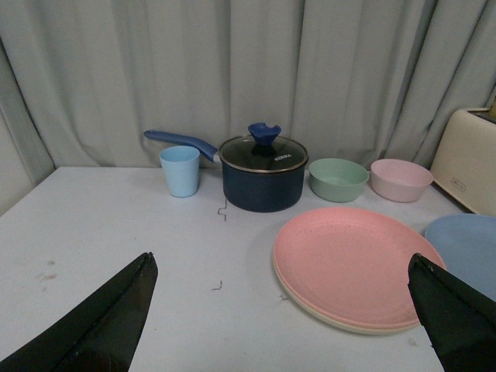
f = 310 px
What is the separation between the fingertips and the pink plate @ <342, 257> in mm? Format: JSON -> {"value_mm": 386}
